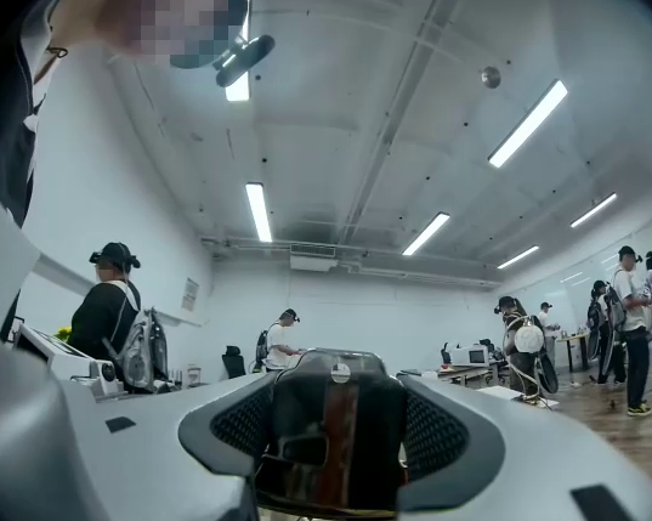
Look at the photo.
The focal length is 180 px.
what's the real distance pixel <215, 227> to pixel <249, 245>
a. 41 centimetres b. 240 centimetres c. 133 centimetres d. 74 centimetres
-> d
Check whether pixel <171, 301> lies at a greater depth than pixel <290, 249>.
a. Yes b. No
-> b
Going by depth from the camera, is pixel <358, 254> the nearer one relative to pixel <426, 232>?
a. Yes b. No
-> b
